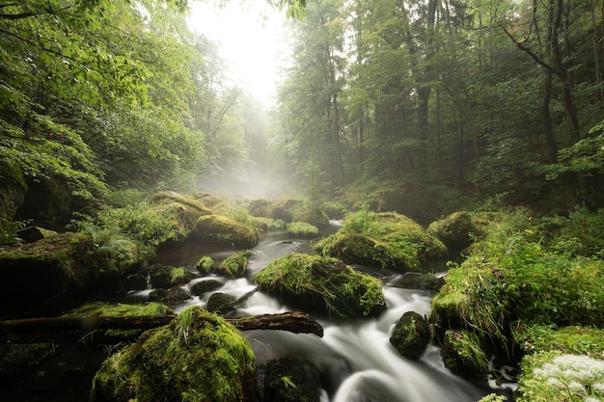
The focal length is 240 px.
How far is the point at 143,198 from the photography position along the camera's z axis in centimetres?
977

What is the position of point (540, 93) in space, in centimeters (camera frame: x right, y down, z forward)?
(953, -427, 948)

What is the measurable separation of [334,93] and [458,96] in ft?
31.2

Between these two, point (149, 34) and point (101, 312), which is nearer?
point (101, 312)

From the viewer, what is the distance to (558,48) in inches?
310

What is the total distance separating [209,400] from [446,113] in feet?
57.9

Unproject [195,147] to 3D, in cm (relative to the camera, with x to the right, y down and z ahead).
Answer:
(-553, -280, 1233)

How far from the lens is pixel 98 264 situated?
4957 mm

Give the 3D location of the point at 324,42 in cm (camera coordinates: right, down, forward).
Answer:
(170, -1188, 1783)

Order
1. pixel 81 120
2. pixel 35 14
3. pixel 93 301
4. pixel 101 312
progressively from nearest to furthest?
pixel 35 14, pixel 101 312, pixel 93 301, pixel 81 120

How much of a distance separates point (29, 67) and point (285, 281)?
6560mm

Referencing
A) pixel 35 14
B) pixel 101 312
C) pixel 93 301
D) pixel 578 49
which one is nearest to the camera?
pixel 35 14

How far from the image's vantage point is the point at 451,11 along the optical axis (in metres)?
13.6

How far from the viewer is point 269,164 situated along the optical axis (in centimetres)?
3816

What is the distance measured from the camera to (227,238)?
942cm

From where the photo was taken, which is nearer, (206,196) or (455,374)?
(455,374)

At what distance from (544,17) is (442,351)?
47.9 feet

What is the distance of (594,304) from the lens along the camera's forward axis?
9.72ft

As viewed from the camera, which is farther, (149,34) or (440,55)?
(440,55)

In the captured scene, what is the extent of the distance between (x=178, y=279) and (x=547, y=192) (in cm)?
1280

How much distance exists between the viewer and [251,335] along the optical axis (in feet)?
12.3

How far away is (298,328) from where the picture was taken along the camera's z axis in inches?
129

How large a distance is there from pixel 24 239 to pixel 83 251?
96 cm
